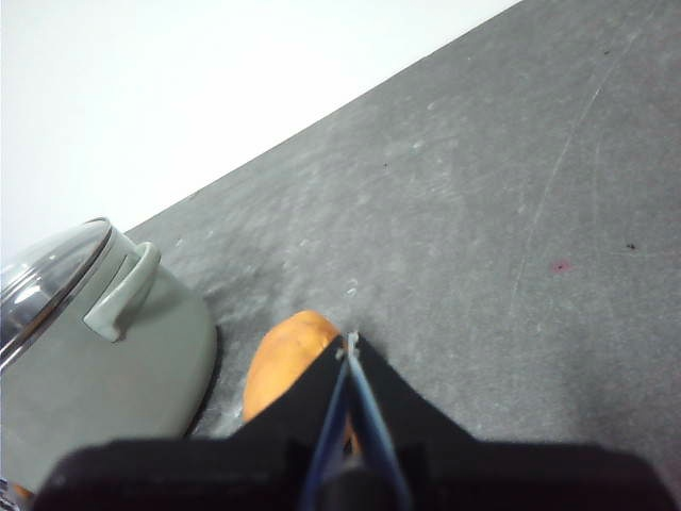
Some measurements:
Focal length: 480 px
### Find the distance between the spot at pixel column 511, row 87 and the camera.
Around 0.476 m.

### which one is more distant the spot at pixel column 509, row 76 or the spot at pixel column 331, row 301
The spot at pixel column 509, row 76, it's more distant.

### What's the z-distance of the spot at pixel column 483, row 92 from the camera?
Somewhere near 0.508 m.

